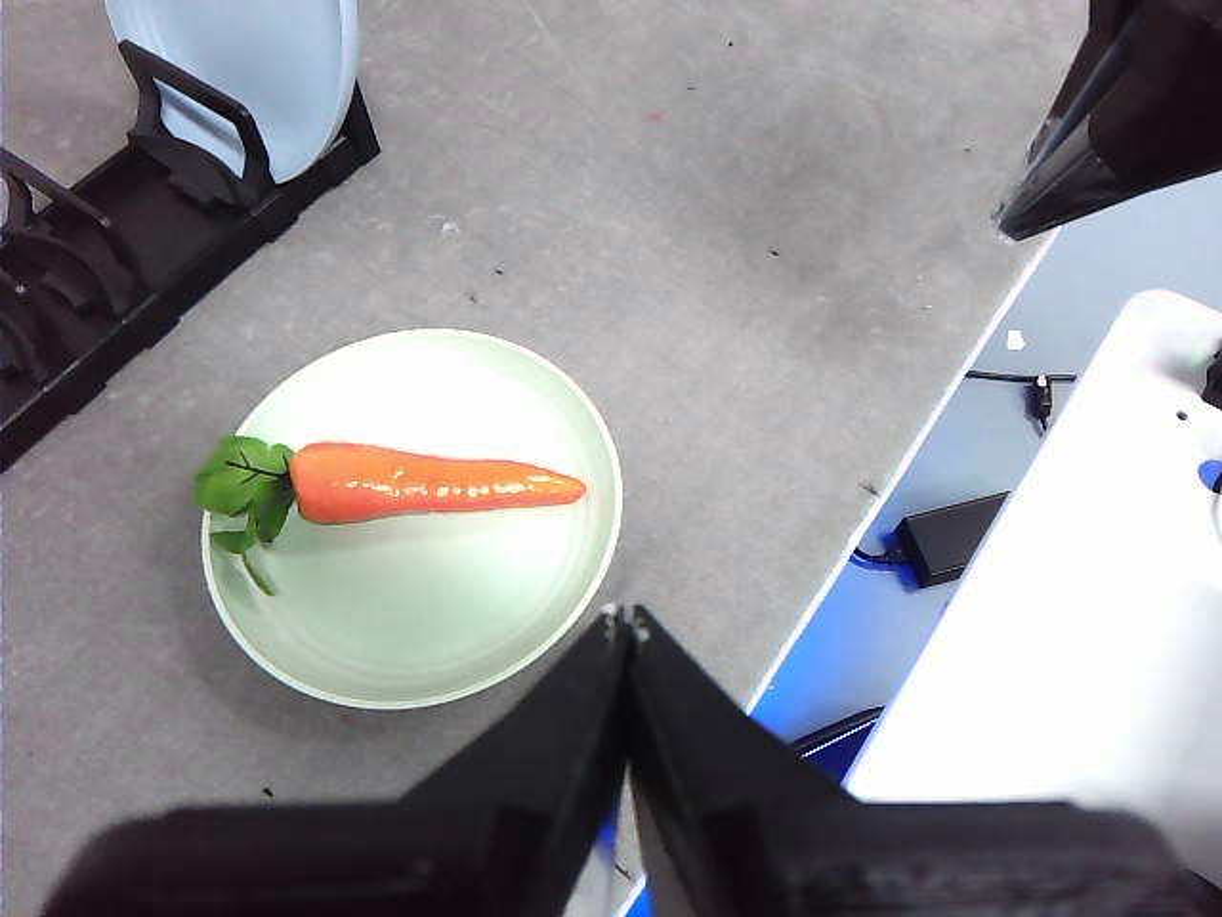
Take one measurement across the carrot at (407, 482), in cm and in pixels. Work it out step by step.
Actual span ~ 13.7 cm
Edge pixels: (293, 482), (581, 482)
Apparent span = 581 - 293 = 288 px
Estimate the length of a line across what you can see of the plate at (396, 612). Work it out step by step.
Actual span ~ 19.6 cm
Edge pixels: (341, 703), (488, 336)
Apparent span = sqrt((488 - 341)**2 + (703 - 336)**2) = 395 px
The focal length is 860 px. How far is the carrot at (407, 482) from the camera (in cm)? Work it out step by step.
Depth = focal length * actual span / apparent span = 860 * 13.7 / 288 = 40.9 cm
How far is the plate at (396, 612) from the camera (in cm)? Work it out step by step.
Depth = focal length * actual span / apparent span = 860 * 19.6 / 395 = 42.7 cm
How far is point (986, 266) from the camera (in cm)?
51.7
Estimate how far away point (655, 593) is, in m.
0.425
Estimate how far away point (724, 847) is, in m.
0.066
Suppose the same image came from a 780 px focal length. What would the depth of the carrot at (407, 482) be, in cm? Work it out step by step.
Depth = focal length * actual span / apparent span = 780 * 13.7 / 288 = 37.1 cm
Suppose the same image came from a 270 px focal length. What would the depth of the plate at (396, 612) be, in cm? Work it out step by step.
Depth = focal length * actual span / apparent span = 270 * 19.6 / 395 = 13.4 cm
